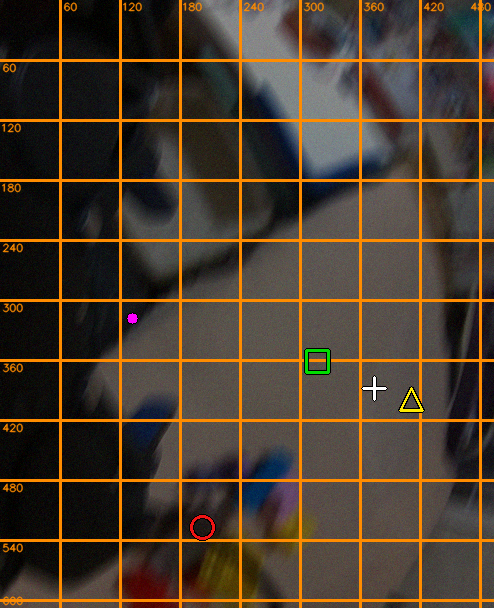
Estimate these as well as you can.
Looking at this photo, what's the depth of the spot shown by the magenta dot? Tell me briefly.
Maybe 227 millimetres.

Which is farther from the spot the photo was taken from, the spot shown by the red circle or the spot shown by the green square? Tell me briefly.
The spot shown by the green square.

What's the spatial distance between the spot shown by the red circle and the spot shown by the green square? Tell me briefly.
Looks like 205 millimetres.

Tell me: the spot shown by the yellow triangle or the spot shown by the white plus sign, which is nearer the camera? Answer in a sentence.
The spot shown by the white plus sign sits closer.

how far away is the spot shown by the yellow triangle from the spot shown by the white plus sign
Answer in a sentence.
My estimate is 207 millimetres.

